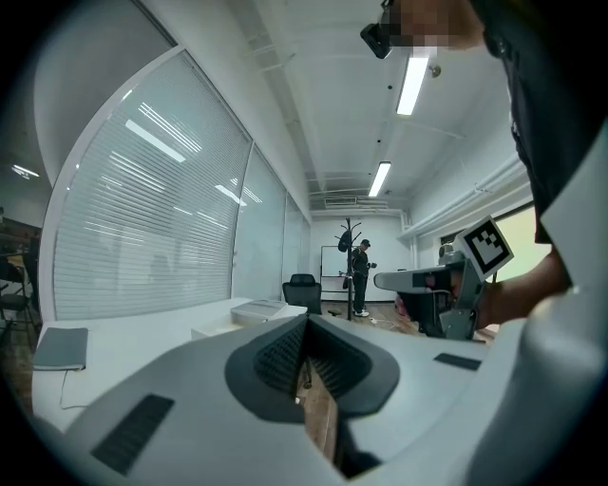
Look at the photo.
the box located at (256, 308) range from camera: 60.3 centimeters
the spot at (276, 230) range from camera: 197.8 centimeters
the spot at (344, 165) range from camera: 303.0 centimeters
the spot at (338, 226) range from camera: 431.8 centimeters
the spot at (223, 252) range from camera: 100.1 centimeters
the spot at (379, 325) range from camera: 224.4 centimeters
